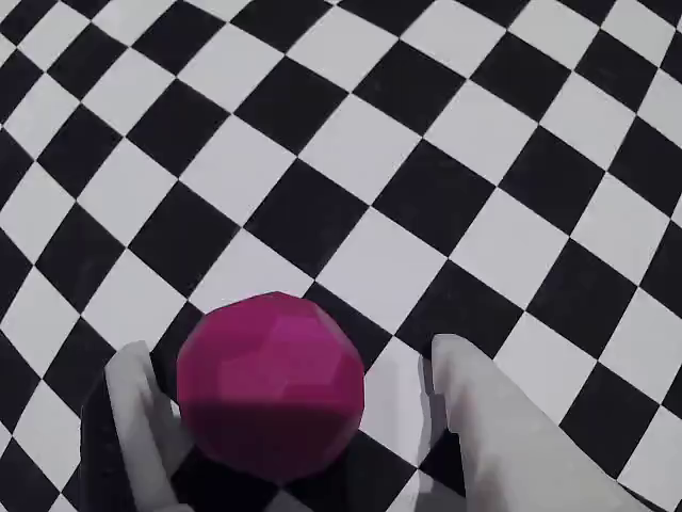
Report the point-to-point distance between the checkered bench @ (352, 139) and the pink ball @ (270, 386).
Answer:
about 0.065 m
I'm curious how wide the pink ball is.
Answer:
about 0.033 m
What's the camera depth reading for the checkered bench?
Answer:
about 0.131 m
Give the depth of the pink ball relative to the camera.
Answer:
about 0.086 m
